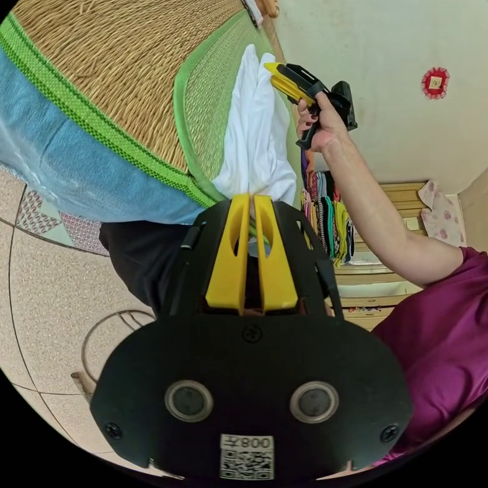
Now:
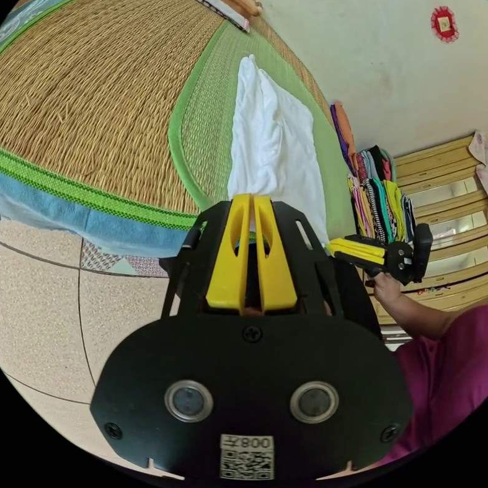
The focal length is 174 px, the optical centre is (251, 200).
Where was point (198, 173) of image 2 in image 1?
[194, 130]
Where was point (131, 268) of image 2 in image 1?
[68, 237]
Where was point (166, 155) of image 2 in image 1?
[167, 98]
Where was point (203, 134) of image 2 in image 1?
[205, 95]
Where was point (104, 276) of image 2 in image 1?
[38, 241]
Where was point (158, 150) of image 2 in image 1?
[161, 90]
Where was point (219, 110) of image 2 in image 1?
[222, 82]
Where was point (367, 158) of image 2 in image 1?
[321, 179]
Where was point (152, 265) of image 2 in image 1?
[92, 237]
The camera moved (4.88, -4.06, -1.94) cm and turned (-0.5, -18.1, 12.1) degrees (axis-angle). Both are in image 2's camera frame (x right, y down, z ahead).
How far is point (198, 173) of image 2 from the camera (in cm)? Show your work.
In image 1: (194, 130)
Lens distortion: too large to triangulate
Estimated depth ≈ 22.7 cm
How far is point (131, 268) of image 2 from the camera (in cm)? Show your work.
In image 1: (68, 237)
Lens distortion: too large to triangulate
Estimated depth ≈ 67.0 cm
